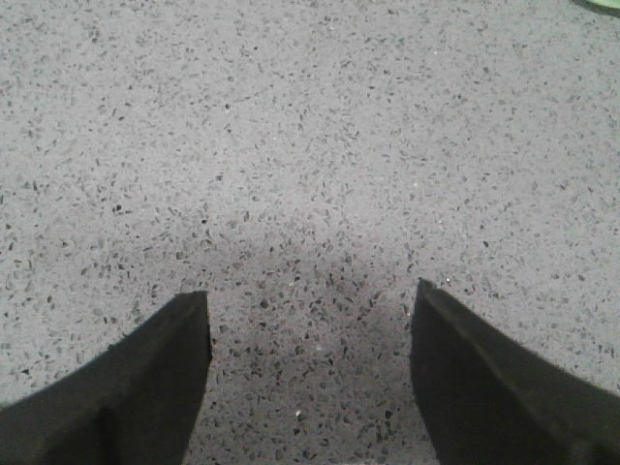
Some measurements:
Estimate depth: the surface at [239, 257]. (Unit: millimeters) Around 183 millimeters.
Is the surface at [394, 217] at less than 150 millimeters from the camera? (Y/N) N
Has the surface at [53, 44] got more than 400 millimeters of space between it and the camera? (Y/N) N
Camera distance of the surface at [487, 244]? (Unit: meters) 0.197 meters from the camera.
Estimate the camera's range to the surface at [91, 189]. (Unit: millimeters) I'd say 186 millimeters.
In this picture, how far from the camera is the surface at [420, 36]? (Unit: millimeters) About 227 millimeters from the camera.
